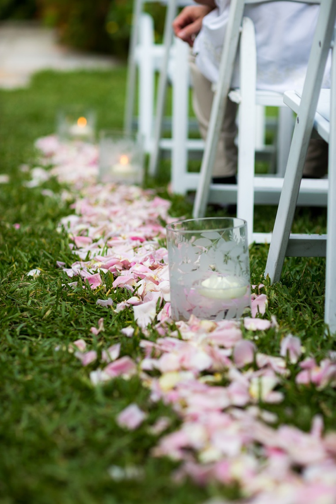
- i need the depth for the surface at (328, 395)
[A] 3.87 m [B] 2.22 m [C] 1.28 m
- [C] 1.28 m
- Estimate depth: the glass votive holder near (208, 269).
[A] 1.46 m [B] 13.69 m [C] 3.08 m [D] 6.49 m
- [A] 1.46 m
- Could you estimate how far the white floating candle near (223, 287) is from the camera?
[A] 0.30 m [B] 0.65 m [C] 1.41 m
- [C] 1.41 m
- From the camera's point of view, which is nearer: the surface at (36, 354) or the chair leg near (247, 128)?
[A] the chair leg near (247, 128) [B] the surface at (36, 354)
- [B] the surface at (36, 354)
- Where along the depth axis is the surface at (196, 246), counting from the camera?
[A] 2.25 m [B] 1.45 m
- [B] 1.45 m
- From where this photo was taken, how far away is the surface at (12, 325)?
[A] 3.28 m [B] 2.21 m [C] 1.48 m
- [C] 1.48 m
